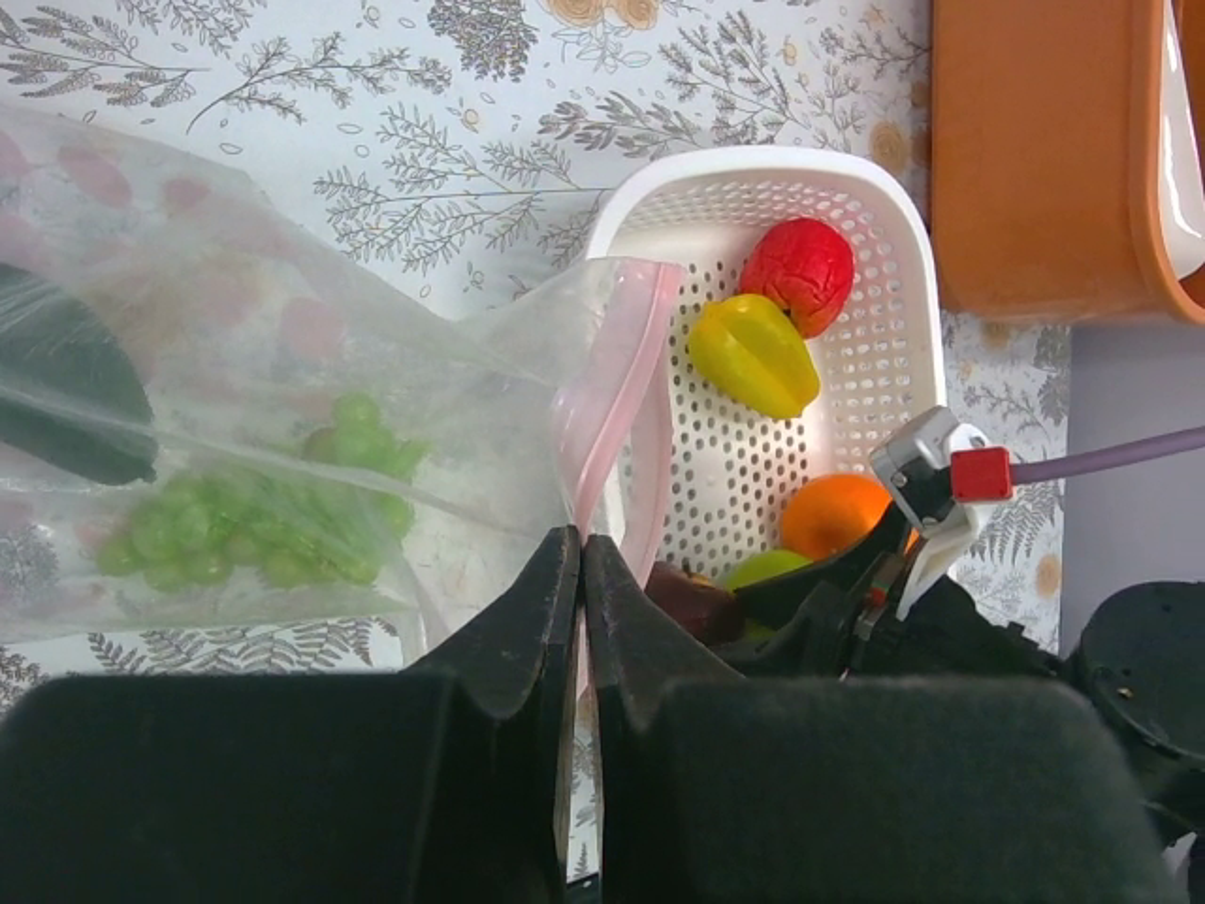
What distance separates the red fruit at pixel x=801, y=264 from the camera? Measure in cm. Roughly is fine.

That's 42cm.

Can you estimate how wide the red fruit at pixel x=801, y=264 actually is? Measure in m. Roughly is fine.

0.06m

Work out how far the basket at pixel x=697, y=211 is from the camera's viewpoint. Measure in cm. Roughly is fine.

Close to 42cm.

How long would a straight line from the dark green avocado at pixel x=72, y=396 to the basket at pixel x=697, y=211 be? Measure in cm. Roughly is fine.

Around 32cm.

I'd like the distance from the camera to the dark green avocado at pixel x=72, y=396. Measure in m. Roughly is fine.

Roughly 0.28m from the viewpoint.

